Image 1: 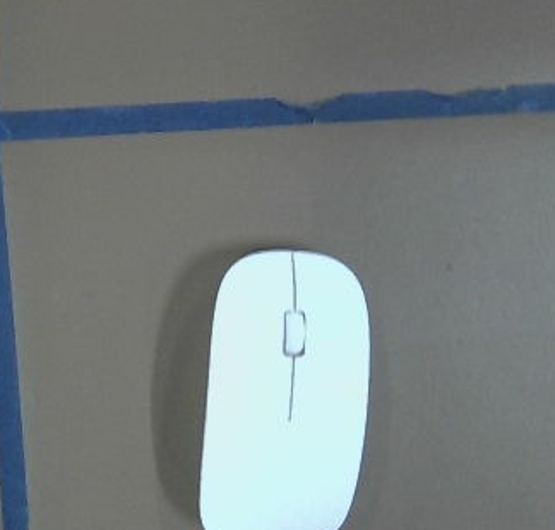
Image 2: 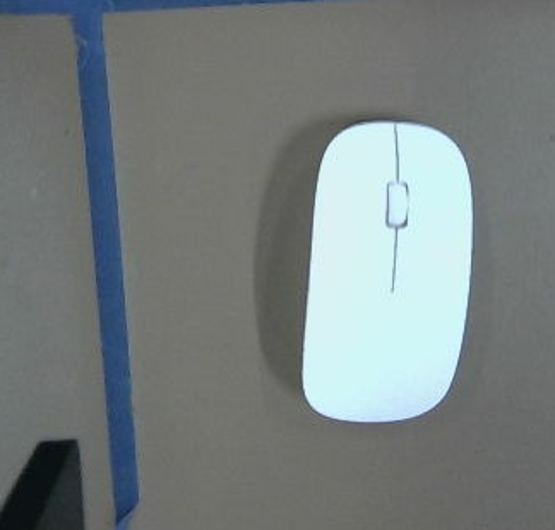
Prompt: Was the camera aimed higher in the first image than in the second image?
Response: yes

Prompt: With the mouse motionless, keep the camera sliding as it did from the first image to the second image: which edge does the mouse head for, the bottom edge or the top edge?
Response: the top edge

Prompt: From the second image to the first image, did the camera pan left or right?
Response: right

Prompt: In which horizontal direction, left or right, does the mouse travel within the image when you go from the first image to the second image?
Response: right

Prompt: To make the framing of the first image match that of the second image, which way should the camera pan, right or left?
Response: left

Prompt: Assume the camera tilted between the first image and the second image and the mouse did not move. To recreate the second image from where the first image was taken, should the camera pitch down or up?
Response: down

